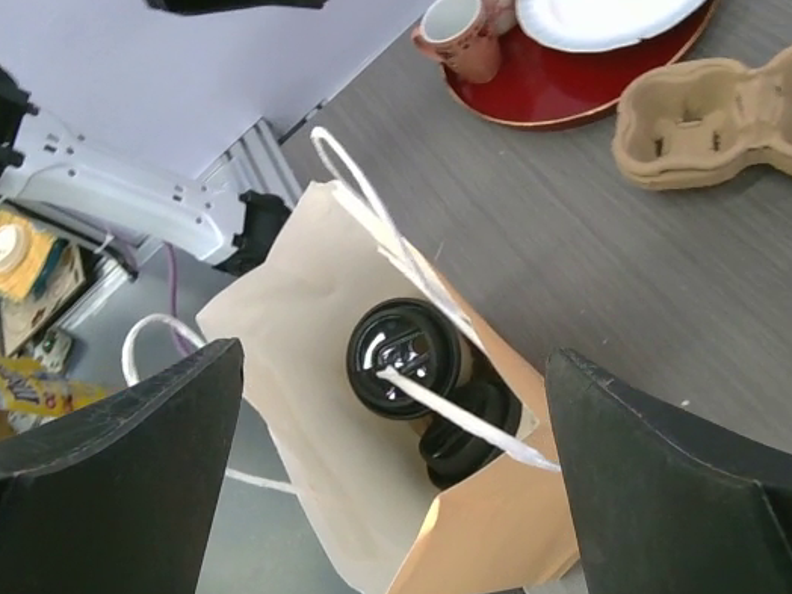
Report fingertip-to-white stick @ <469, 417> range. Roughly is fine. From the end effector fingertips to the white stick @ <469, 417> it is 13 centimeters.
